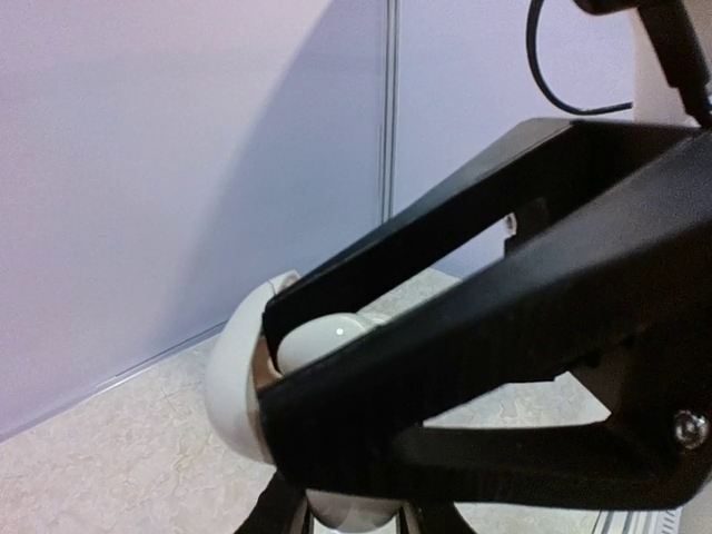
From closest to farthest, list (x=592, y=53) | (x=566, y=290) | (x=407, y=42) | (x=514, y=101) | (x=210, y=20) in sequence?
(x=566, y=290) → (x=210, y=20) → (x=592, y=53) → (x=514, y=101) → (x=407, y=42)

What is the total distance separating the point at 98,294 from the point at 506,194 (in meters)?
0.637

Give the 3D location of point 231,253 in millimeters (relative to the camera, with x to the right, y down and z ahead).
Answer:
(-236, -17, 716)

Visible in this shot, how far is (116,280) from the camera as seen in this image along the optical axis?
54.3cm

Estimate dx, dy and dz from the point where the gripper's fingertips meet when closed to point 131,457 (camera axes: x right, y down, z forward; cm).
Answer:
(-31.1, 22.3, 33.0)

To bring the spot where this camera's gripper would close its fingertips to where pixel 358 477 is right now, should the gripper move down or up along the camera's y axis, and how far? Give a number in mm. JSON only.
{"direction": "up", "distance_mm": 24}

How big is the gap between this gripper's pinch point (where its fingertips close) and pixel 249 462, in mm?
435

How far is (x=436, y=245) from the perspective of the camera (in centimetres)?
6.9

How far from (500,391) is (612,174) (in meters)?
0.581

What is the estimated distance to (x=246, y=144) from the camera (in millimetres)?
667

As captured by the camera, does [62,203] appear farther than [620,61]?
No

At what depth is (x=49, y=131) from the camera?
39.3cm

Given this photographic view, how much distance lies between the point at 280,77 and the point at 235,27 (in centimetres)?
14.1

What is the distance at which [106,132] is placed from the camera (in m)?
0.461

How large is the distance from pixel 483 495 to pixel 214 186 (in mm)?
674

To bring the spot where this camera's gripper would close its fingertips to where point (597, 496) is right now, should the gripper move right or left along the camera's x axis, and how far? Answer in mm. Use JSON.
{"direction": "right", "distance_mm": 40}

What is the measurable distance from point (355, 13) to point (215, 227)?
0.581 metres

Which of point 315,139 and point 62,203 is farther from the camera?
point 315,139

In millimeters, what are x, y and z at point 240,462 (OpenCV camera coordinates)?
(-150, 268, 444)

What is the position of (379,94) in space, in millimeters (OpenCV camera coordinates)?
(69, -430, 907)

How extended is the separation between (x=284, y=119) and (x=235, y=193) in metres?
0.179

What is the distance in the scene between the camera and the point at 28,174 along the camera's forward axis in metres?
0.386

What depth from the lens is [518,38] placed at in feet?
2.173

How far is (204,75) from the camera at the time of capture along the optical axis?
55.3 cm

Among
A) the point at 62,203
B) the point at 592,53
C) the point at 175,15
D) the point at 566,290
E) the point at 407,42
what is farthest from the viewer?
the point at 407,42

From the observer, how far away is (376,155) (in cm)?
97.6

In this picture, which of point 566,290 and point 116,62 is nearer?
point 566,290
